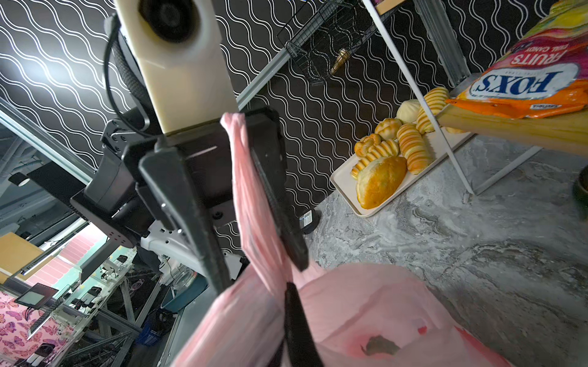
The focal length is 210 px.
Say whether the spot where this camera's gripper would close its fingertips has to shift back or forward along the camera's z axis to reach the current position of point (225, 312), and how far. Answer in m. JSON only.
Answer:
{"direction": "back", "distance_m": 0.019}

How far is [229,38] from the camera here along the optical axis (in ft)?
1.80

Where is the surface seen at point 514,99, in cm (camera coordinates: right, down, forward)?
(24.8, -7.9, 22.0)

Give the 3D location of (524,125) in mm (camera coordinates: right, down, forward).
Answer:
(242, -50, 206)

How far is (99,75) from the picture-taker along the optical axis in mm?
538

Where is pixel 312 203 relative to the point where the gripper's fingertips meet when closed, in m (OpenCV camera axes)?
(0.108, 0.038, 0.659)

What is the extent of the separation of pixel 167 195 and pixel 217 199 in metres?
0.05

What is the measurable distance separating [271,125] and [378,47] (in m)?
0.65

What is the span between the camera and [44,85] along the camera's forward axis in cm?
53.3

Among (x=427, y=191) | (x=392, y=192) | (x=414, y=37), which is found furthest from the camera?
(x=414, y=37)

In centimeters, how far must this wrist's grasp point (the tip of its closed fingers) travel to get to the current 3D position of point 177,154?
8.6

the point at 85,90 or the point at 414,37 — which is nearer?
the point at 85,90

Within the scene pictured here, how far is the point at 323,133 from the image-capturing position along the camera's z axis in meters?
0.67

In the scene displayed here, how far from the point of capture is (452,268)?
31.1 cm

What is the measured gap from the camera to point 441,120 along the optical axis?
11.84 inches

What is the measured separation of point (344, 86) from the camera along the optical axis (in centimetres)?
63.0

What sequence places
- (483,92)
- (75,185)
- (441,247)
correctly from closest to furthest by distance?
(483,92)
(441,247)
(75,185)

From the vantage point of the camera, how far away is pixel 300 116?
2.117 ft

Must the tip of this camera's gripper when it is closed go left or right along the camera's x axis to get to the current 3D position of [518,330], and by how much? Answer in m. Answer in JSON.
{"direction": "right", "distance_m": 0.267}

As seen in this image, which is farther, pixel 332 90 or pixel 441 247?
pixel 332 90

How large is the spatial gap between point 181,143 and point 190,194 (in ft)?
0.12

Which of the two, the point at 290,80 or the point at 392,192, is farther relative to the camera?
the point at 290,80

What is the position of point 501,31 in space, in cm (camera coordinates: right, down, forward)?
(51.9, -32.7, 48.7)

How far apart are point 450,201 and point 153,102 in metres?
0.47

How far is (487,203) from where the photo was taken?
1.102 feet

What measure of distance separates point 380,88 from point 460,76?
241 millimetres
